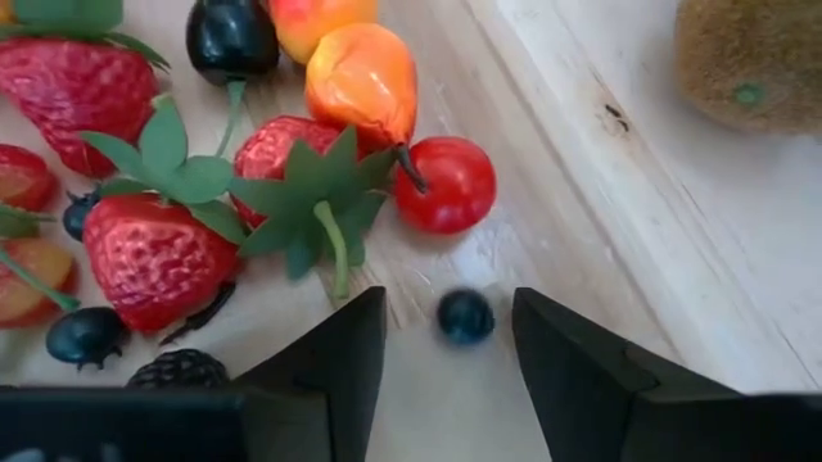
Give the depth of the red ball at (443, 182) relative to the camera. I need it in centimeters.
About 10.0 centimeters.
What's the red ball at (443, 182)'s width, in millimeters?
Around 25 millimeters, I'd say.
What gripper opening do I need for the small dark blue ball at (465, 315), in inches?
0.6 inches, roughly.
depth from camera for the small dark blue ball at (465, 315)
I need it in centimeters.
Close to 10.6 centimeters.
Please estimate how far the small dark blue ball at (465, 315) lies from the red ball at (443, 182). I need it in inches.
Around 1.3 inches, point to point.
